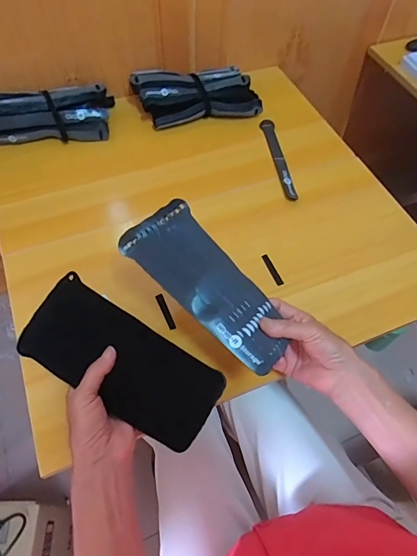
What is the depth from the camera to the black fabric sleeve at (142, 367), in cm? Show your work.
Edges: (36, 309), (204, 424)
Real span across the line of sight ≈ 20.0 cm
Apparent span = √((204 - 36)² + (424 - 309)²) = 204 px
Focal length ≈ 390 px
Distance from the camera = focal length × real span / apparent span = 390 × 20.0 / 204 = 38.2 cm
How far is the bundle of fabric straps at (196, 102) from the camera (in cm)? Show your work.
Edges: (135, 95), (250, 79)
Real span across the line of sight ≈ 21.3 cm
Apparent span = √((250 - 135)² + (95 - 79)²) = 116 px
Distance from the camera = focal length × real span / apparent span = 390 × 21.3 / 116 = 71.6 cm
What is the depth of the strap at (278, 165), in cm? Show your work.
Edges: (264, 119), (294, 201)
Real span across the line of sight ≈ 15.0 cm
Apparent span = √((294 - 264)² + (201 - 119)²) = 87 px
Distance from the camera = focal length × real span / apparent span = 390 × 15.0 / 87 = 67.2 cm
